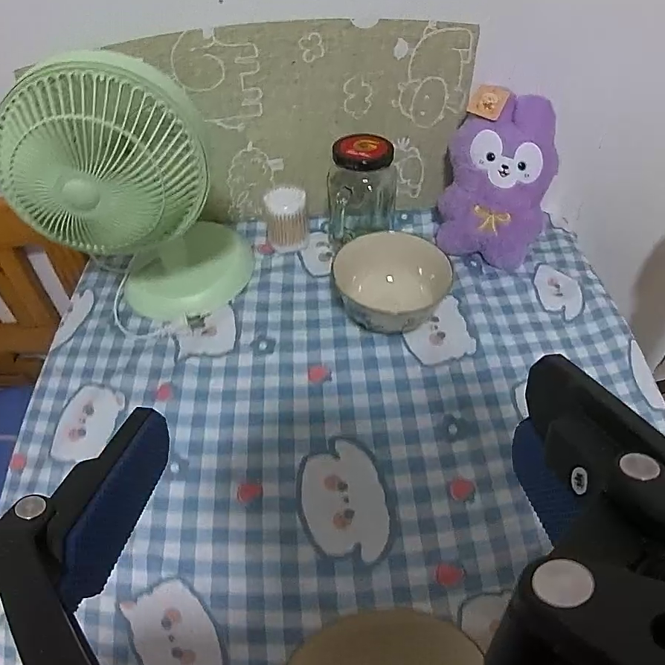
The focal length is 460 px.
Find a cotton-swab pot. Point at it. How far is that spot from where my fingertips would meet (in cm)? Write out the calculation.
Where the fingertips would meet: at (336, 404), depth: about 13.1 cm
Cotton-swab pot: at (286, 219), depth: about 55.7 cm
Forward = object depth - fingertip depth = 55.7 - 13.1 = 42.6 cm
Right of the fingertips: about -6.3 cm
Down from the fingertips: about -11.7 cm
Distance = sqrt(forward^2 + right^2 + down^2) = sqrt(42.6^2 + (-6.3)^2 + (-11.7)^2) = 44.6 cm
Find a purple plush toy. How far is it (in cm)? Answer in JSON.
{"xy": [497, 184], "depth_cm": 51.3}
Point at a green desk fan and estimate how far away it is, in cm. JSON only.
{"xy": [110, 184], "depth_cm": 33.4}
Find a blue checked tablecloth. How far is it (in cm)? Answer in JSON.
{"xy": [259, 407], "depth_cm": 43.3}
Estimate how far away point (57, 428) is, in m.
0.402
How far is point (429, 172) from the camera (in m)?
0.613
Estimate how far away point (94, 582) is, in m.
0.069
